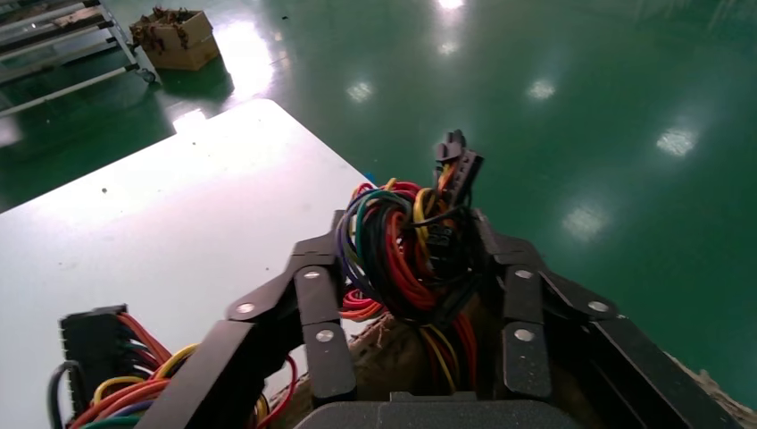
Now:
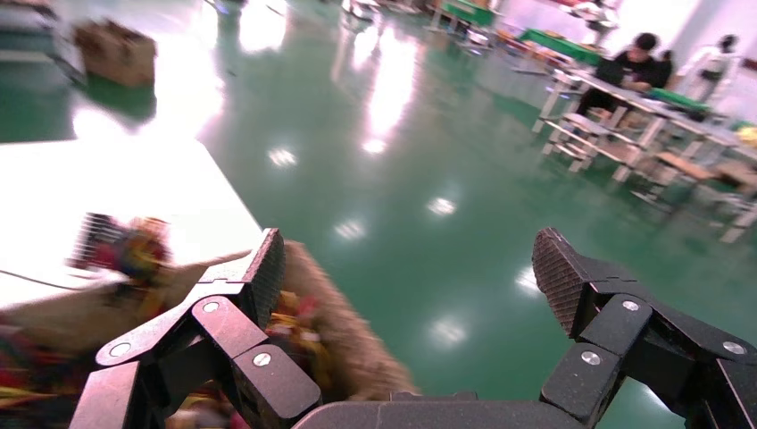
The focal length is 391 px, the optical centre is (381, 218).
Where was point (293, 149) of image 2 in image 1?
[369, 77]
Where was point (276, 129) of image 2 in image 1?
[346, 61]
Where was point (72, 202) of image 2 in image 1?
[159, 218]
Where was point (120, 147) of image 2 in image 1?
[189, 136]
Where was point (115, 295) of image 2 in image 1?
out of view
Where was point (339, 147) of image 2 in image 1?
[420, 56]
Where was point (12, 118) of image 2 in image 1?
[115, 136]
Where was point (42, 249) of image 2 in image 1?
[143, 287]
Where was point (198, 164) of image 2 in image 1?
[278, 128]
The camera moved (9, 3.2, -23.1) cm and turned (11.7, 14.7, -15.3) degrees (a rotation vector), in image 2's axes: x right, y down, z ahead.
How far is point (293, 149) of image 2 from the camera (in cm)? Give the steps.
Match in image 1: (369, 77)
Lens distortion: small
With the camera's turn undone = (369, 77) rotated by (-11.7, -14.7, 15.3) degrees = (297, 147)
Disparity in x = 297 − 293 = 4 px, too small to triangulate
Depth ≈ 251.3 cm
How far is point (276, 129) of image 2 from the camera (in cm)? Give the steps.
Match in image 1: (346, 61)
Lens distortion: small
With the camera's turn undone = (346, 61) rotated by (-11.7, -14.7, 15.3) degrees = (279, 126)
Disparity in x = 279 − 276 = 3 px, too small to triangulate
Depth ≈ 267.1 cm
